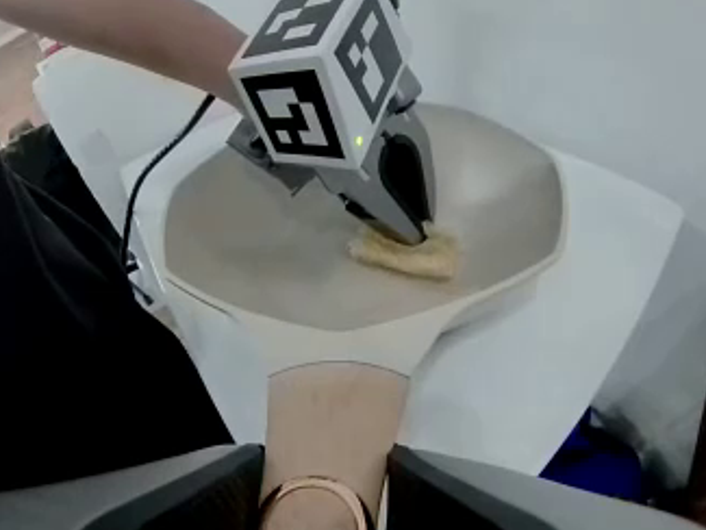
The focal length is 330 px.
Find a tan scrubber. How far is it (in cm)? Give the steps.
Position in the image: (437, 257)
Edge pixels: (353, 240), (459, 256)
Span in pixels = √((459 − 353)² + (256 − 240)²) = 107 px
Real span ≈ 8.8 cm
Depth = focal length × real span ÷ span in pixels = 330 × 8.8 ÷ 107 = 27.1 cm
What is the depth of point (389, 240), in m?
0.27
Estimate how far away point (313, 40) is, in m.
0.13
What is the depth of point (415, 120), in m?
0.24
